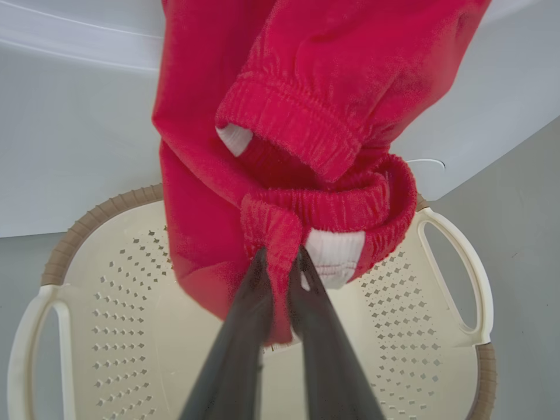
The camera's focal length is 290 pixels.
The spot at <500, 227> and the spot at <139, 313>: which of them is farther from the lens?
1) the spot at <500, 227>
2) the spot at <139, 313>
1
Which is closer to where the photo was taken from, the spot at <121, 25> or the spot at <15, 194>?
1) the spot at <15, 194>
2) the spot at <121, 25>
2
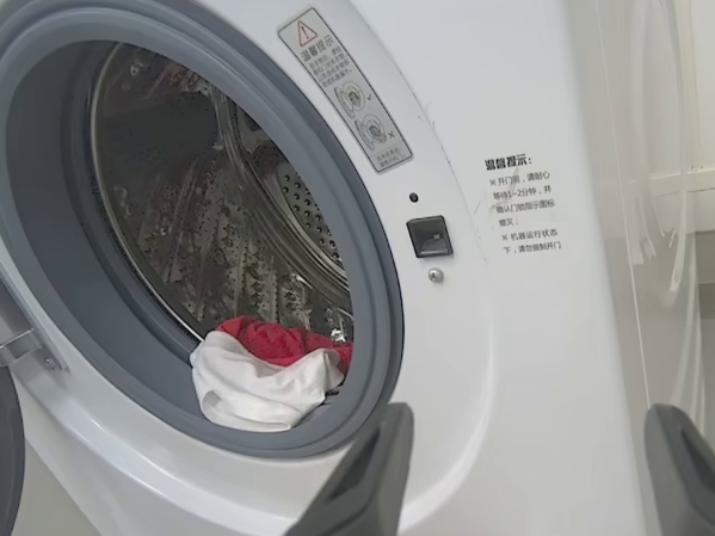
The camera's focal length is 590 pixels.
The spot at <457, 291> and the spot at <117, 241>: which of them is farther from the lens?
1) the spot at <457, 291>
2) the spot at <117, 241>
2
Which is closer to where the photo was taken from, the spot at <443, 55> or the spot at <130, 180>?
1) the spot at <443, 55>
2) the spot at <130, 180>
1
